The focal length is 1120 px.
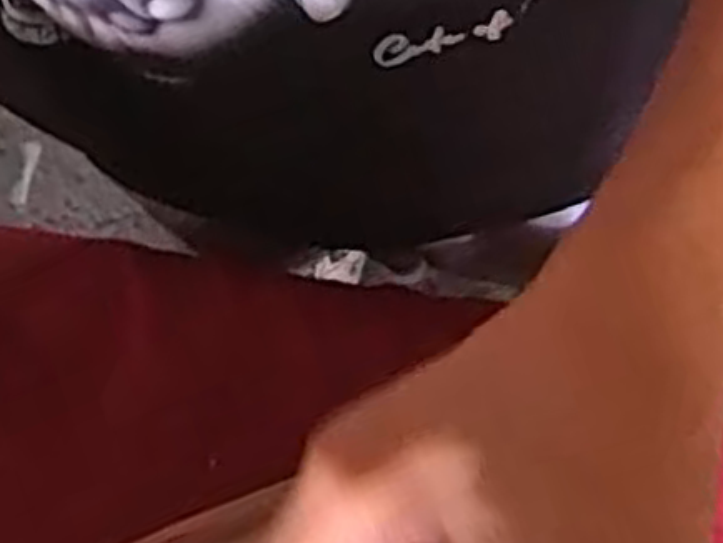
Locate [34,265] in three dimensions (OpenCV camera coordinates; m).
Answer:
(-0.158, -0.004, 0.568)

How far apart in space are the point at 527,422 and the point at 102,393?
1.261 feet

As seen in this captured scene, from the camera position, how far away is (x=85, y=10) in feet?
0.987

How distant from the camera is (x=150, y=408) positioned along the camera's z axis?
550 mm

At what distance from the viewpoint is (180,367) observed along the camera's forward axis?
55.6 cm

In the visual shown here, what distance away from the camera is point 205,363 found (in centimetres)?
55.5

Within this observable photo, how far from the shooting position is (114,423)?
546mm

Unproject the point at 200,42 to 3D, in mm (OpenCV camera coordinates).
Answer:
(-45, -64, 315)

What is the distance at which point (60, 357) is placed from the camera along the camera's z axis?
1.820ft

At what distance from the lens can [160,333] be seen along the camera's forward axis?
0.561 metres

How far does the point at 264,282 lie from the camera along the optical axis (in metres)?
0.564

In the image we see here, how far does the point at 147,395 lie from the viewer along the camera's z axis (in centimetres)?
55.2

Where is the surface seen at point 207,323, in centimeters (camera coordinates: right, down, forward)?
(-7.4, 2.4, 56.1)

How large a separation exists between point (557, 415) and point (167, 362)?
0.380 metres
